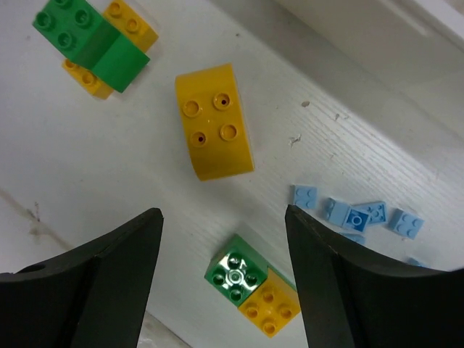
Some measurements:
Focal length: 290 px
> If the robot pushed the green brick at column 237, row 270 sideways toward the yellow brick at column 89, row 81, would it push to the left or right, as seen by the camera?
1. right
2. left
2.
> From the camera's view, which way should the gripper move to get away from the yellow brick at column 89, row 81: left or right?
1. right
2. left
1.
